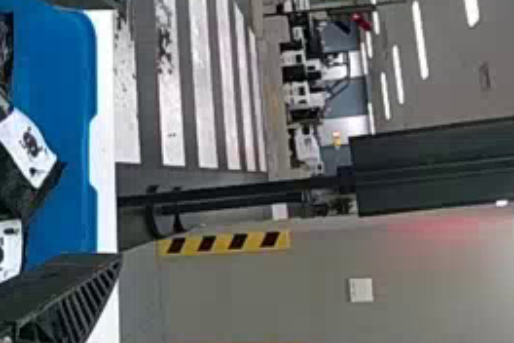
What depth does the camera see the white label at (16, 133) at? Report lengths in inches.
Roughly 14.7 inches.
From end to end, how long is the white label at (16, 133)? Report lengths in inches.
Roughly 2.4 inches.
Jaw opening for the white label at (16, 133)? Report lengths in inches.
Roughly 1.3 inches.
